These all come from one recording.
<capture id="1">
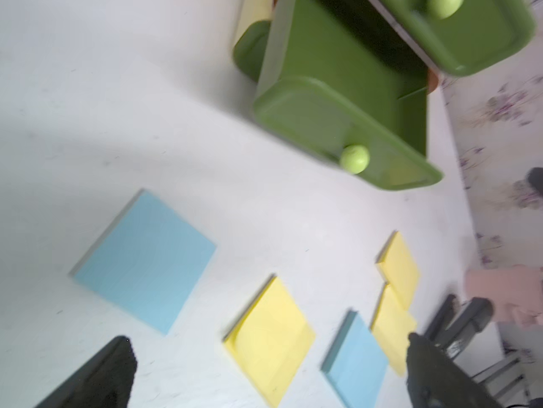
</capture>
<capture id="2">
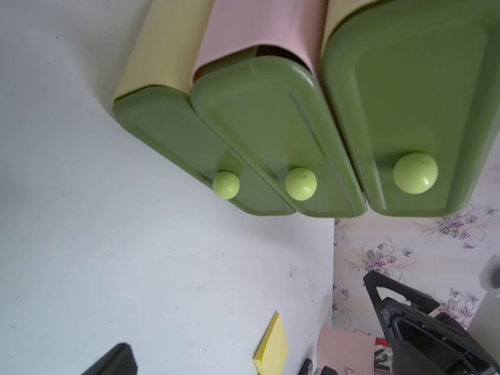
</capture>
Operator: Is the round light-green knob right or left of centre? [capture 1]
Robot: right
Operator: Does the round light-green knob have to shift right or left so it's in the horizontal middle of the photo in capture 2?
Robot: left
